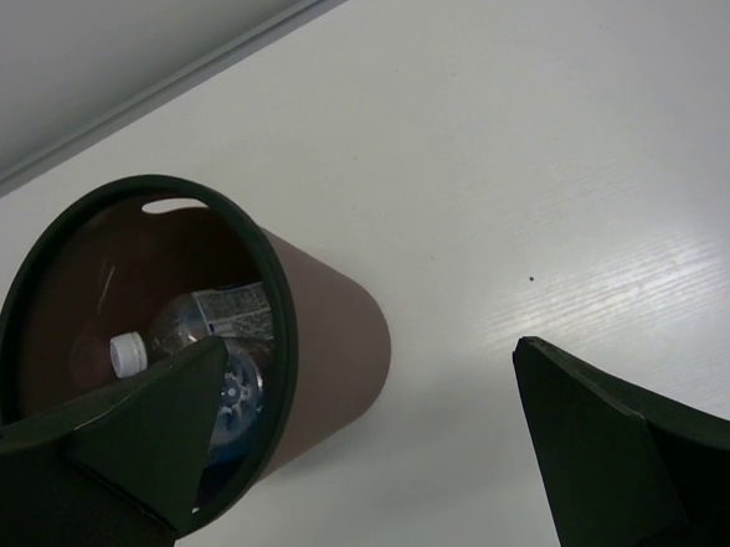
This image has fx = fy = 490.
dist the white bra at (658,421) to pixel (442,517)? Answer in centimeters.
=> Can't see any white bra
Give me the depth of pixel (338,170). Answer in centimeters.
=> Around 51.1 cm
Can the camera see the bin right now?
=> Yes
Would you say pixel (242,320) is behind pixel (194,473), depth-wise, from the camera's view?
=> Yes
